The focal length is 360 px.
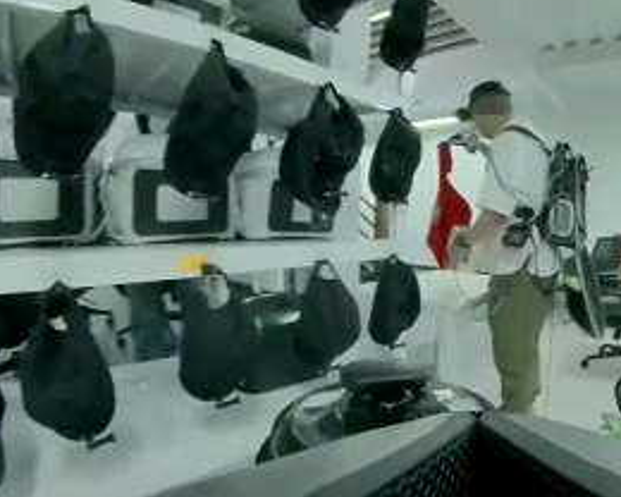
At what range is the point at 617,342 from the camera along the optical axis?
2168 mm

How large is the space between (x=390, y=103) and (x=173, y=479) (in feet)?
3.429

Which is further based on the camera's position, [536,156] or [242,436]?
[536,156]

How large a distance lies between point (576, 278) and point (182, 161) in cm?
137.9

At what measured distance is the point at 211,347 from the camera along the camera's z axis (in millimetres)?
684

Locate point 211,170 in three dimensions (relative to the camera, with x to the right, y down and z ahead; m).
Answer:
(-0.183, -0.137, 0.692)

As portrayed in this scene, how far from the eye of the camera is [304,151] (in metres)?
0.790

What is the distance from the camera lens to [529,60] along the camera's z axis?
2.915m

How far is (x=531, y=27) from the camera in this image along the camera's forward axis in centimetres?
248.8

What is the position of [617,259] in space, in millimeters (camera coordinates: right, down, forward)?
(3083, 148, 2801)

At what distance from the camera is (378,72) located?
1143mm

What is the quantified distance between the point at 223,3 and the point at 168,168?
1.674ft

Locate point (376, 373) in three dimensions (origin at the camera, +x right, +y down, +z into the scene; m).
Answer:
(0.059, 0.125, 0.353)

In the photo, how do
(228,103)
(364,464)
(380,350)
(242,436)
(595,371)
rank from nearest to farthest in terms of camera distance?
(364,464), (228,103), (242,436), (380,350), (595,371)

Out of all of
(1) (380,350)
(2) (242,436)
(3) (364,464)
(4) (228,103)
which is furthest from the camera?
(1) (380,350)

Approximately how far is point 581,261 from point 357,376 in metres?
1.297

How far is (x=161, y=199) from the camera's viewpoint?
86.4 cm

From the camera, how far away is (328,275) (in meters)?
0.878

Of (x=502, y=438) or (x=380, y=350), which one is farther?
(x=380, y=350)

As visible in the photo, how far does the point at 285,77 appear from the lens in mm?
823

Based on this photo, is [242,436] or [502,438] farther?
[242,436]

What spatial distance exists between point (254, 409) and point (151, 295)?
3.698ft

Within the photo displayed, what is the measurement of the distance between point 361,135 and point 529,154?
821 mm
